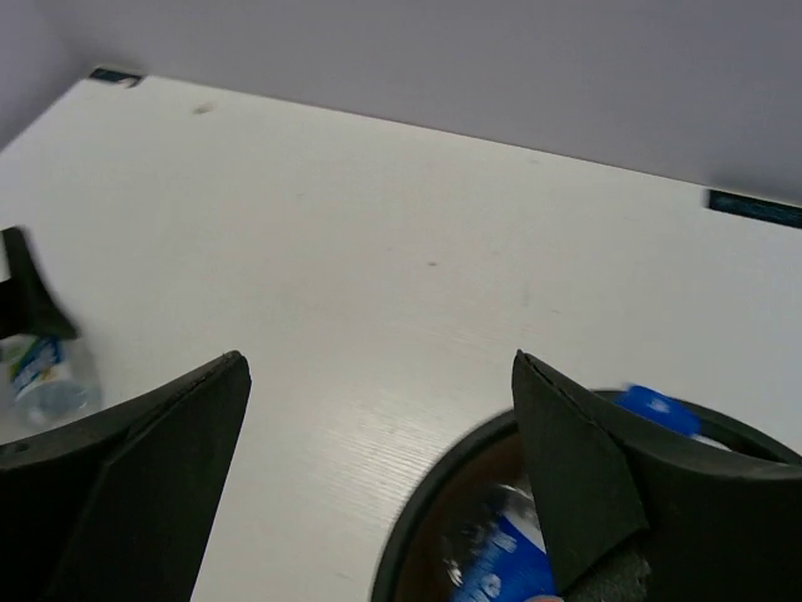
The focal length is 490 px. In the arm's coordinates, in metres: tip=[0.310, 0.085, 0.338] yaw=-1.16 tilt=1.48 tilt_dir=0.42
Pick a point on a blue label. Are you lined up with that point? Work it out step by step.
Blue label: pixel (510, 571)
Going straight down, the gripper lands at: (427, 538)
Error right in the picture ≈ 0.040 m
Error up in the picture ≈ -0.051 m
Picture right, in the arm's axes = (cos(yaw), sin(yaw)) = (cos(-1.16), sin(-1.16)) = (0.399, -0.917)
Picture up, in the arm's axes = (-sin(yaw), cos(yaw)) = (0.917, 0.399)
Move = error right · picture right + error up · picture up = 0.040 · (0.399, -0.917) + (-0.051) · (0.917, 0.399) = (-0.031, -0.057) m
Goal = tip + move = (0.310, 0.085) + (-0.031, -0.057) = (0.279, 0.028) m
Length of the move = √((-0.031)² + (-0.057)²) = 0.065 m
Lined up (within 0.02 m)? 0.065 ≥ 0.02, so no
